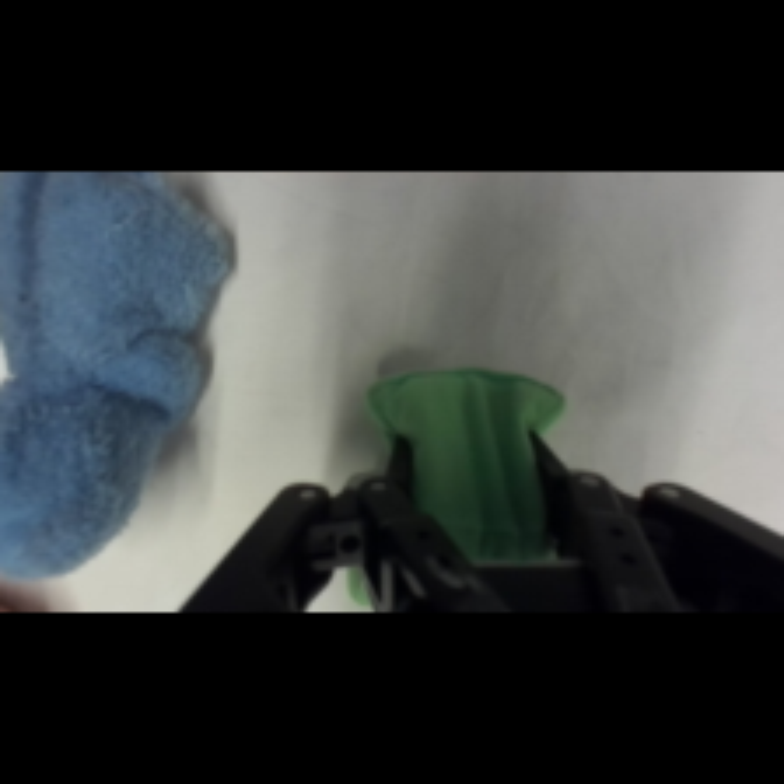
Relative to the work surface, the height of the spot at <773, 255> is 0.0 centimeters.
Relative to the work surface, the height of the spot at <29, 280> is 4.9 centimeters.
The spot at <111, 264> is 4.5 centimeters above the work surface.
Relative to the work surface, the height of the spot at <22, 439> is 6.2 centimeters.
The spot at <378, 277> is 0.0 centimeters above the work surface.
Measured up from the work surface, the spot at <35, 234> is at 4.9 centimeters.
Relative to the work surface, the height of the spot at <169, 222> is 3.0 centimeters.
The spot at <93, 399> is 4.7 centimeters above the work surface.
